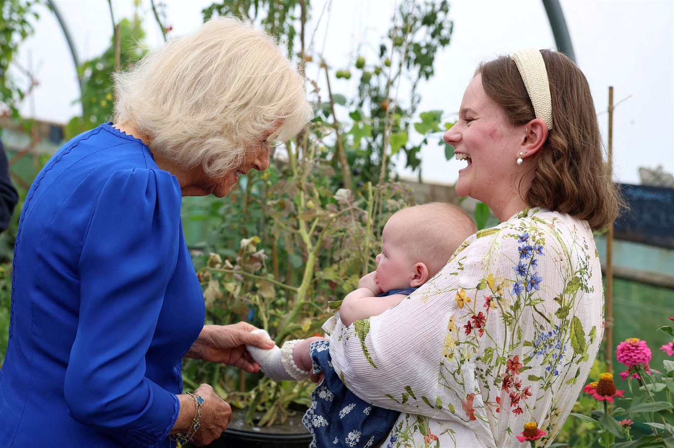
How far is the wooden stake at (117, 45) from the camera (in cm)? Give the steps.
Edge pixels: (117, 23), (117, 72)
True size: about 23.0 cm
Size in the image = 72 - 23 = 49 px
Focal length: about 630 px
Depth = focal length * true size / size in the image = 630 * 23.0 / 49 = 295.7 cm
